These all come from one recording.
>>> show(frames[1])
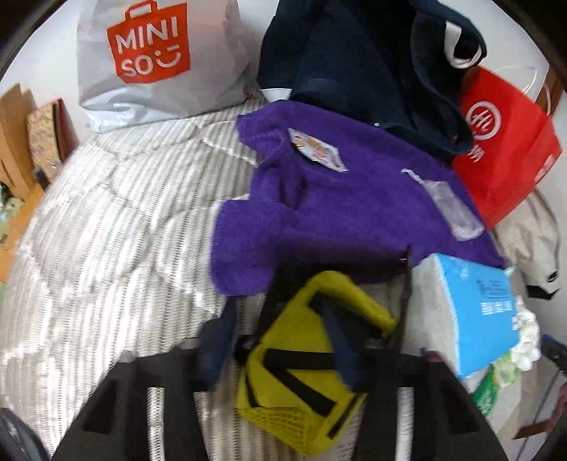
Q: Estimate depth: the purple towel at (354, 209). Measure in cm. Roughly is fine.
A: That's 19 cm.
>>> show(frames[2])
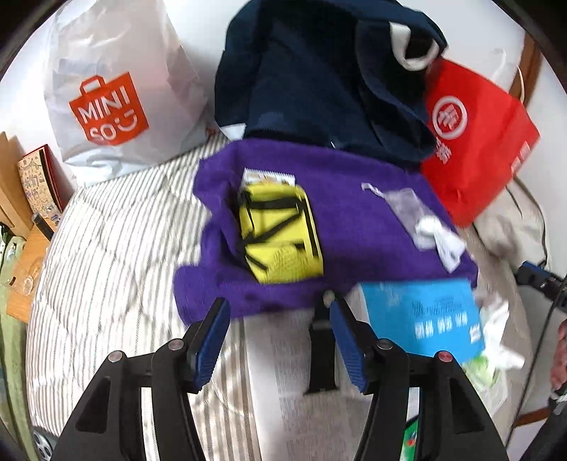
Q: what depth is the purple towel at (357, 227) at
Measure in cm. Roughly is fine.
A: Around 25 cm.
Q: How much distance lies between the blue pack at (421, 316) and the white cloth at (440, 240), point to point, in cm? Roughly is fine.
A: Straight line: 17 cm.
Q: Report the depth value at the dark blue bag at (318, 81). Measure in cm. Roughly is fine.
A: Roughly 27 cm.
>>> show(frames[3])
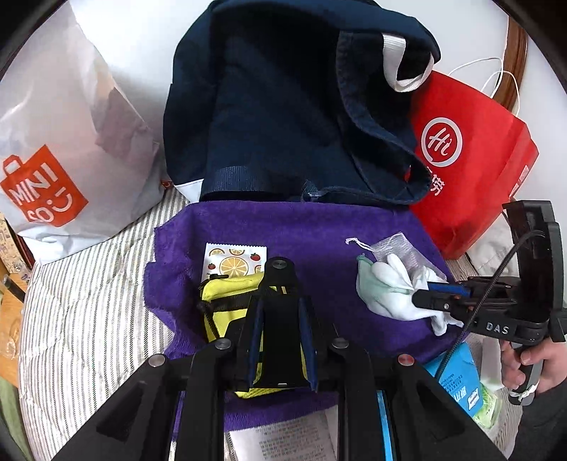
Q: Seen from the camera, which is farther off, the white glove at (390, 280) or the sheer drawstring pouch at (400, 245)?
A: The sheer drawstring pouch is further away.
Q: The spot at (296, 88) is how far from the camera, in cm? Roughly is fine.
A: Estimated at 22 cm.
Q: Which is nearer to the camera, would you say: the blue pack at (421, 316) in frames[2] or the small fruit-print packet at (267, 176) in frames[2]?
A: It's the blue pack.
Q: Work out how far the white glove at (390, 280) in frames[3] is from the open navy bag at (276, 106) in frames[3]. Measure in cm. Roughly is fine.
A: The distance is about 25 cm.
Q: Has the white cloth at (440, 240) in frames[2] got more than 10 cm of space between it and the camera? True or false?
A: true
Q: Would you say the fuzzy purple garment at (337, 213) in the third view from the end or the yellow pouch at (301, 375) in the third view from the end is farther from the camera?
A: That would be the fuzzy purple garment.
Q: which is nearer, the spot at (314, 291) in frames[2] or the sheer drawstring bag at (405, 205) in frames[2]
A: Going with the spot at (314, 291) in frames[2].
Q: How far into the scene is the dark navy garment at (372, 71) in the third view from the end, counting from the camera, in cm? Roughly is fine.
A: Around 24 cm.
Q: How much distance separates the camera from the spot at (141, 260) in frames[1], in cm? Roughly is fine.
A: I'd estimate 13 cm.
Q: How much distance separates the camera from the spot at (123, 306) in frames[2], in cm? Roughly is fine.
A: Close to 16 cm.
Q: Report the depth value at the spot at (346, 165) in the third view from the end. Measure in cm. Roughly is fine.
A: Roughly 23 cm from the viewpoint.
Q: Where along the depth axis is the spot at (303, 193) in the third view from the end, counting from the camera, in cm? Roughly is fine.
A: About 18 cm.
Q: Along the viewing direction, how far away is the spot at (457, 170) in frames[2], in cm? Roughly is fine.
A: About 25 cm from the camera.
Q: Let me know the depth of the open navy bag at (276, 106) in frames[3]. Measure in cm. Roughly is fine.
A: Looks like 24 cm.
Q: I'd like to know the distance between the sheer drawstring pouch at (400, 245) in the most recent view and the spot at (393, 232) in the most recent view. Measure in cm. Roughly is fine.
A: About 2 cm apart.
